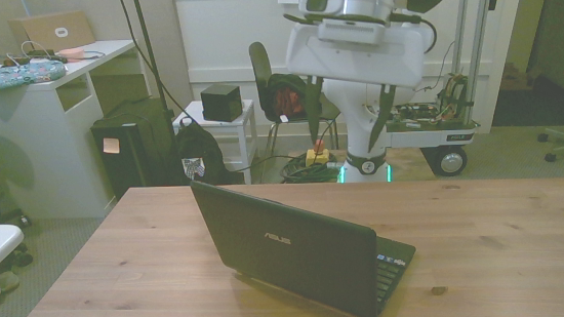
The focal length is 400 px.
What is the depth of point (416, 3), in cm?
60.8
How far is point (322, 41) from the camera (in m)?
0.561
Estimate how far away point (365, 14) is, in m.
0.515
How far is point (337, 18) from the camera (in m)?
0.552
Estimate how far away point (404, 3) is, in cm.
61.5
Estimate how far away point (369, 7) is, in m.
0.512
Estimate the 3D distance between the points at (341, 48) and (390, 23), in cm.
7.1
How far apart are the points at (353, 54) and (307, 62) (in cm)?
6.6
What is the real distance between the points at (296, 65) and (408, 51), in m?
0.156
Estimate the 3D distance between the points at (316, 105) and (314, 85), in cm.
2.8
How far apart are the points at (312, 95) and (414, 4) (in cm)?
21.7
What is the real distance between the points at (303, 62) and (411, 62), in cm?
15.1
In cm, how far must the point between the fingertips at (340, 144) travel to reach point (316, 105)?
6.8
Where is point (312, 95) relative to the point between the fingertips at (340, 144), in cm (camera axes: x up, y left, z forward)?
6.8, 4.3, -1.5
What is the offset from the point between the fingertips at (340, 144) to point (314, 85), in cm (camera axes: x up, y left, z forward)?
8.2, 4.0, -1.9
